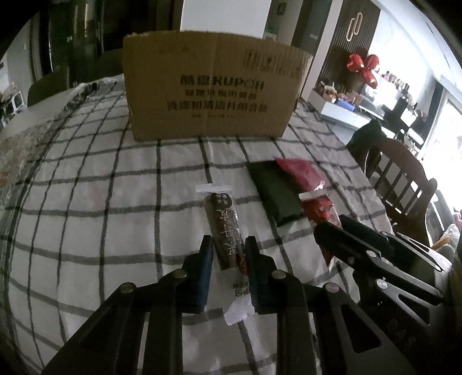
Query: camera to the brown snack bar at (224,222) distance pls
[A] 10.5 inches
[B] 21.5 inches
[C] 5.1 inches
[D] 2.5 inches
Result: [C]
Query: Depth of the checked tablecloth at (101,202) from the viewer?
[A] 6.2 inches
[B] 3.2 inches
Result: [A]
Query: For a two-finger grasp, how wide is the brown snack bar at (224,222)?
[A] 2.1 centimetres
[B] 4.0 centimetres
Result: [A]
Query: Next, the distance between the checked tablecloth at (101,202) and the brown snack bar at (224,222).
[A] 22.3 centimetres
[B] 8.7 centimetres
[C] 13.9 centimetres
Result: [C]
